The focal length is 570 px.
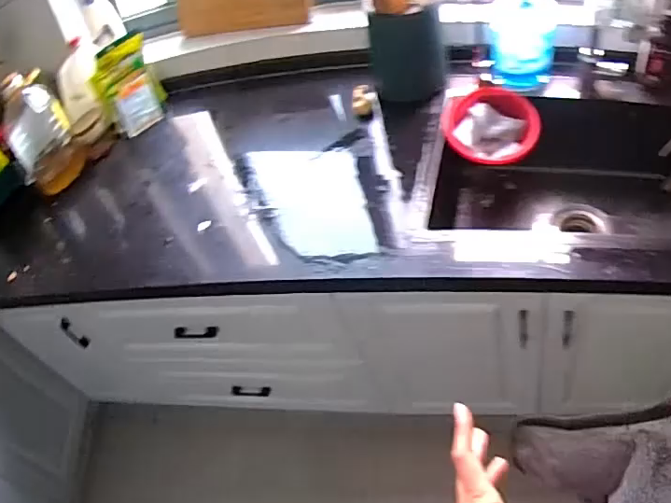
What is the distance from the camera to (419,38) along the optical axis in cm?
109.4

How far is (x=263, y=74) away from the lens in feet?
4.401

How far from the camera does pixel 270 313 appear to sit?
1.179m

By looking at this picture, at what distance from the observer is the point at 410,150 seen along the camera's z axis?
48.54 inches

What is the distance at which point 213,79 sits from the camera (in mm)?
1357

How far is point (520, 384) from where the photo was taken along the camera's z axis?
3.810 feet

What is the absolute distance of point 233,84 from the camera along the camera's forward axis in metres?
1.382

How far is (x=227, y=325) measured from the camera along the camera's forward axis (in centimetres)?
124.4

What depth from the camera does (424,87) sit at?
44.48 inches
